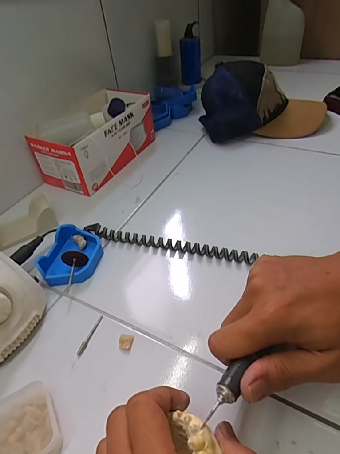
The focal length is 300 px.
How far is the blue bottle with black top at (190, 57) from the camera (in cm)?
74.9
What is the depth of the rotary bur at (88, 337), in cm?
30.2
